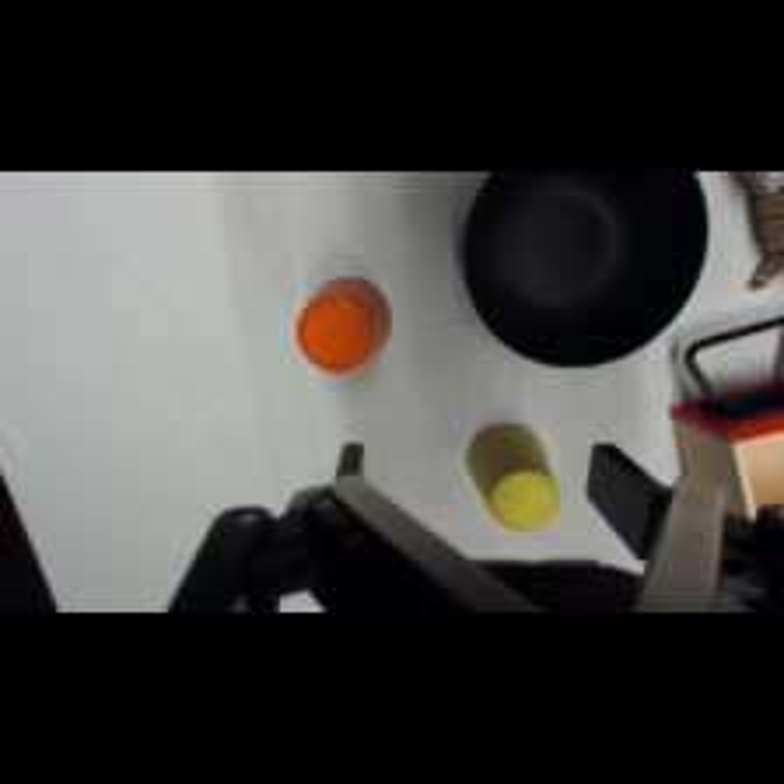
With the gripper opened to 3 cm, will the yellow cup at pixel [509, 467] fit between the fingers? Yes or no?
No.

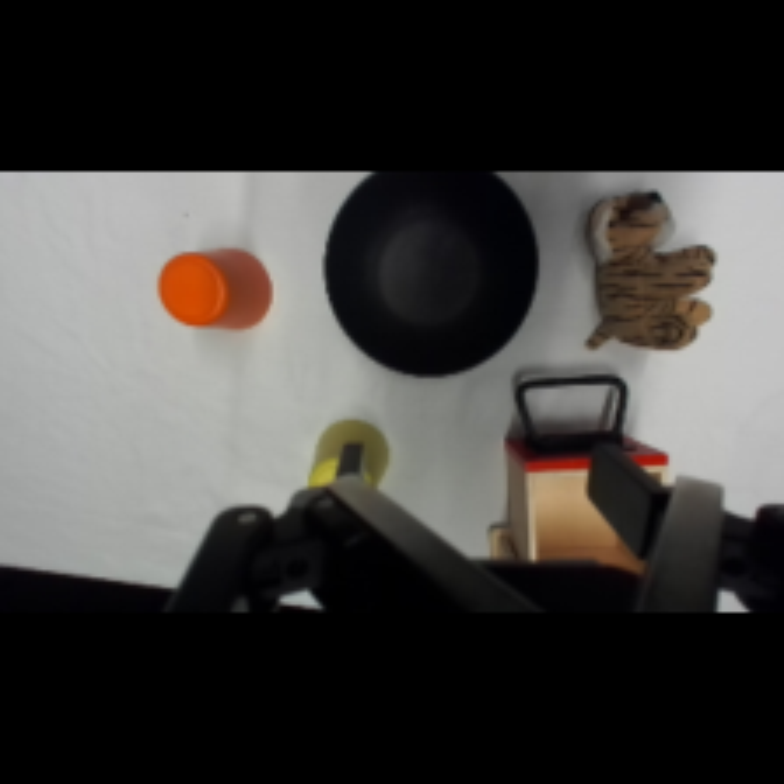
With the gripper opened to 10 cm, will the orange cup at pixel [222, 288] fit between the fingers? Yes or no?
Yes.

